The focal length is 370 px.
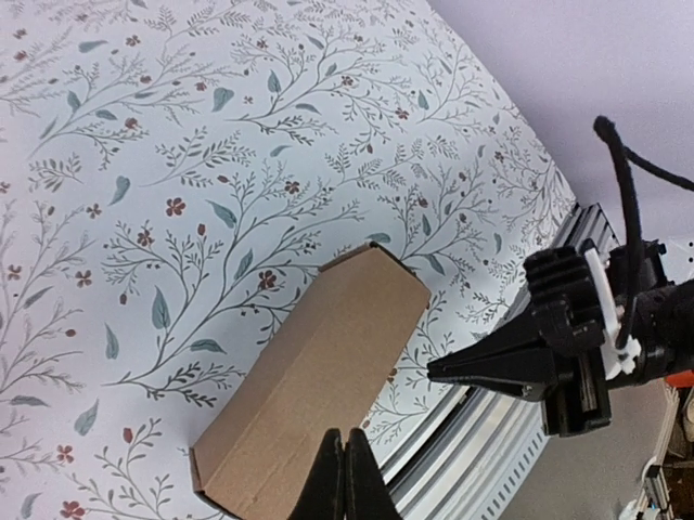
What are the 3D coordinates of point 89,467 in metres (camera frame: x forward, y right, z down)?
(0.192, -0.183, 0.153)

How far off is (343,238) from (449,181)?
0.164 metres

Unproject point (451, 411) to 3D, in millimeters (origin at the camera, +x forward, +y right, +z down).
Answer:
(330, 106, 153)

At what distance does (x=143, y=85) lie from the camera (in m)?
0.290

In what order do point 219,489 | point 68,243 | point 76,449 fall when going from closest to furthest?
point 219,489 < point 76,449 < point 68,243

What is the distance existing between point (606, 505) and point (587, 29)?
2.503 ft

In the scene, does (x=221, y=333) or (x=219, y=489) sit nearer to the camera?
(x=219, y=489)

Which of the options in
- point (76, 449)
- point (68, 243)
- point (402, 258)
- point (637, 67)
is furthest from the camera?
point (637, 67)

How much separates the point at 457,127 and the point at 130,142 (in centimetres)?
38.4

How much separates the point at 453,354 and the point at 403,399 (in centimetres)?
12.4

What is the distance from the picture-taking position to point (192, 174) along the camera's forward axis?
0.289 metres

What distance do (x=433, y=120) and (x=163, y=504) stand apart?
0.484 metres

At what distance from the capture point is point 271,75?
35.2 cm

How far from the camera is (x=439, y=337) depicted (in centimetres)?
34.5

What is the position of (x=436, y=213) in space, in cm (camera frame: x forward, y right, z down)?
(38.8, 10.0, -4.4)

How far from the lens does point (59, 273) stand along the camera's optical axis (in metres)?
0.222

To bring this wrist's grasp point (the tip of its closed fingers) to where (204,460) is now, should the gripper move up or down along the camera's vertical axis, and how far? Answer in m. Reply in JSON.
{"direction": "down", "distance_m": 0.068}

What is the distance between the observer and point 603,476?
15.90 inches

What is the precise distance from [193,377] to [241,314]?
0.061 meters

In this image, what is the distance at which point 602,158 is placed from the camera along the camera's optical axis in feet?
1.706

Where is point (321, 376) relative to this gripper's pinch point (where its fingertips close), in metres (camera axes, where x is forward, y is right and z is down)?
(0.100, -0.012, 0.013)

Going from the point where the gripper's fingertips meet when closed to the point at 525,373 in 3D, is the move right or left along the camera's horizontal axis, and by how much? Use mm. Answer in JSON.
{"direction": "right", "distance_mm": 97}

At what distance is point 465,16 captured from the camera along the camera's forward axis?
552 mm

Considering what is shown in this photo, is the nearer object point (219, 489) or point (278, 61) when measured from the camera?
point (219, 489)

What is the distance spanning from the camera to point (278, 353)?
0.228m

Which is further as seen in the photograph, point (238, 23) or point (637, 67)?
point (637, 67)

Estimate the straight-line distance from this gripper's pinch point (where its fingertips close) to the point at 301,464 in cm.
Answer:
10.2
